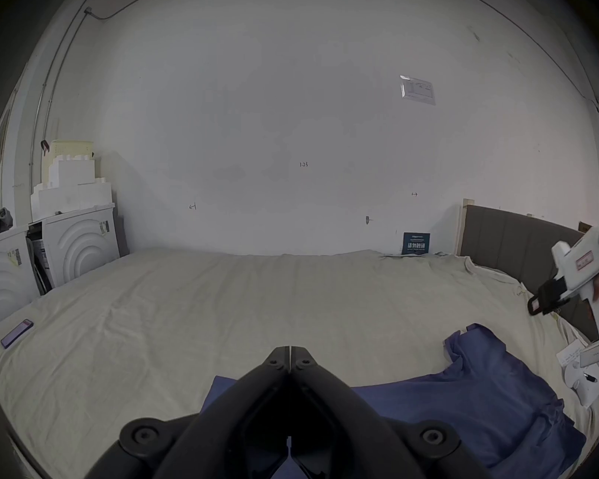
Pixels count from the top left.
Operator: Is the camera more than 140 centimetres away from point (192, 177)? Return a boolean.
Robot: false
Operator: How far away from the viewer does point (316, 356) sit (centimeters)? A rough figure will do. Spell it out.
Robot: thirty-seven centimetres
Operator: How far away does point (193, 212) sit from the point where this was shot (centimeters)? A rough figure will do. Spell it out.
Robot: one hundred thirteen centimetres
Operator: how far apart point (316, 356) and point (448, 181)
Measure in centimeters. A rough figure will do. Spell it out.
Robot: one hundred twenty centimetres
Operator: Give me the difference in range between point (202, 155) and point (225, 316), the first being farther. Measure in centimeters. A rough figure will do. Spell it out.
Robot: fifty-six centimetres
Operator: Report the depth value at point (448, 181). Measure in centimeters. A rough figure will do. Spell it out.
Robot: one hundred one centimetres
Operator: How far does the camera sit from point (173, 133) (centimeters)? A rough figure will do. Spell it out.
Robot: one hundred two centimetres
